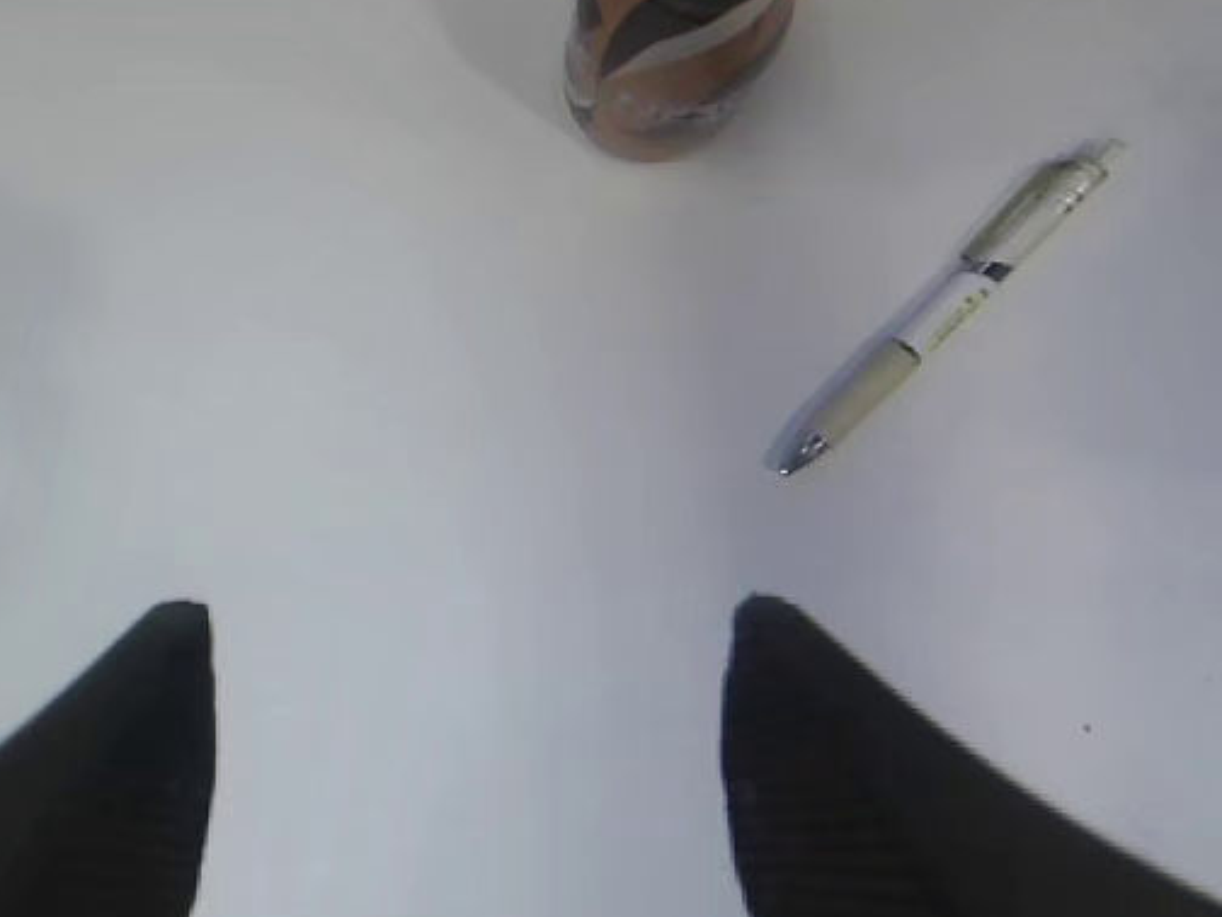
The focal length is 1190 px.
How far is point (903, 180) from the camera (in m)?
0.385
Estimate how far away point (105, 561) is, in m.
0.382
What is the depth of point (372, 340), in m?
0.386
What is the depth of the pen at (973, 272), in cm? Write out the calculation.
Actual size ≈ 14.9 cm
Edges: (779, 472), (1103, 141)
Apparent size = √((1103 - 779)² + (472 - 141)²) = 463 px
Depth = focal length · actual size / apparent size = 1190 · 14.9 / 463 = 38.3 cm
